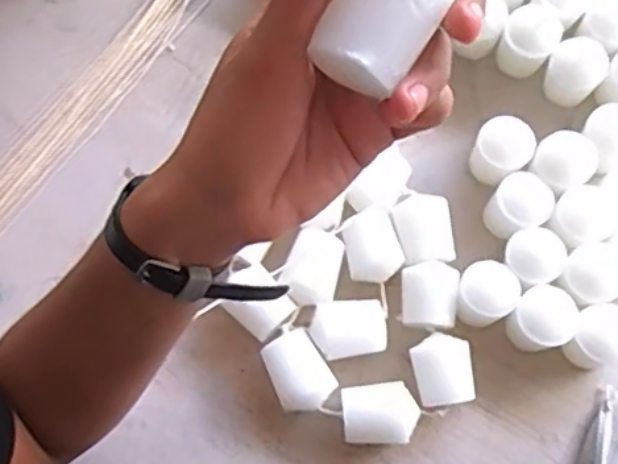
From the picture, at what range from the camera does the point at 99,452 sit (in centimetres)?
48.9

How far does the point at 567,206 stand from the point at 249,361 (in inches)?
9.47

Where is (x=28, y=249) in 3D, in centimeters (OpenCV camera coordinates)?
(-20.5, 1.3, 53.4)

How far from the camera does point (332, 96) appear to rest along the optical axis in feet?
0.941

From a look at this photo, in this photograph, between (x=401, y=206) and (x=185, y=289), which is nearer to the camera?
(x=185, y=289)

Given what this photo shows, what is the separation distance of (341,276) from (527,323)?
126 millimetres

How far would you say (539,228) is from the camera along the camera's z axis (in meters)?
0.499

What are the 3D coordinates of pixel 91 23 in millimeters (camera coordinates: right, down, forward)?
(-175, -168, 591)

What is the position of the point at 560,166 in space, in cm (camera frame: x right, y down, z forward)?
(17.1, -4.4, 50.9)

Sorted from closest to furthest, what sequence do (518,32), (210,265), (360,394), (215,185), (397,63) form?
(397,63) < (215,185) < (210,265) < (360,394) < (518,32)

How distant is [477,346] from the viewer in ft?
1.678

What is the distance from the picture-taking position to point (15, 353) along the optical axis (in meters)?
0.405

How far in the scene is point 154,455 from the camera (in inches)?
19.29

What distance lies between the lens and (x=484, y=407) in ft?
1.643

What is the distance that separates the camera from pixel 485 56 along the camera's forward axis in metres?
0.577

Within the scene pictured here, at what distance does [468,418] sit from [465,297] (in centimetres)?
8.3

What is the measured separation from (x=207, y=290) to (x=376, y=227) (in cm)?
20.8

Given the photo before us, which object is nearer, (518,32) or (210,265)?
(210,265)

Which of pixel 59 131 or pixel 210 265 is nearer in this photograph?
pixel 210 265

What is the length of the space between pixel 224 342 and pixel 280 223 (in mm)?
235

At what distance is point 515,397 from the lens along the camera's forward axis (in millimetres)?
505

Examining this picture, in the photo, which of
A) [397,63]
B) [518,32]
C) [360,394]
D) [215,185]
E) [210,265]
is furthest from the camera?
[518,32]

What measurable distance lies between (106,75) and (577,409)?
0.423 m
